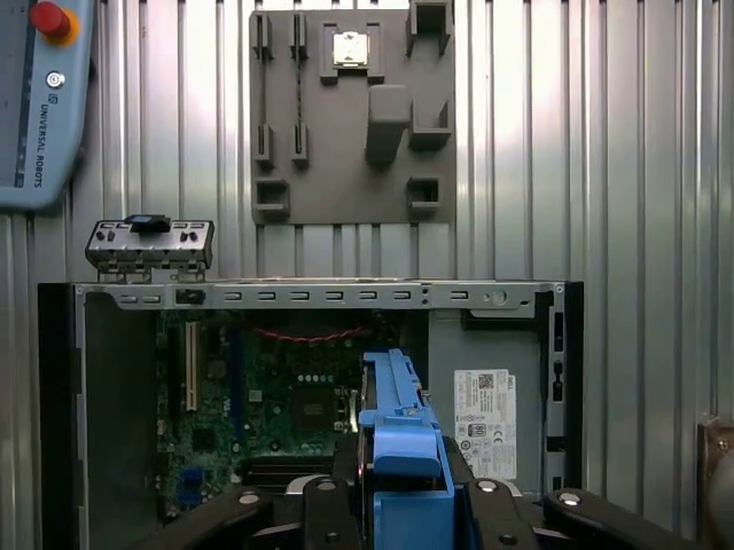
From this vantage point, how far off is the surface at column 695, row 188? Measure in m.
Maybe 0.475 m.
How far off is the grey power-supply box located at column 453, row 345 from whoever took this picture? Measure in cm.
31.4 cm, roughly.
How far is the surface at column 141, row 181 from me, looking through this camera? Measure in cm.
46.7 cm, roughly.
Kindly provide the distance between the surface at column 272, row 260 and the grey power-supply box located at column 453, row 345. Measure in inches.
Roughly 9.1 in.
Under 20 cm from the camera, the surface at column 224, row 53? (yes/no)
no
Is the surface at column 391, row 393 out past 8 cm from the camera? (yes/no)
yes
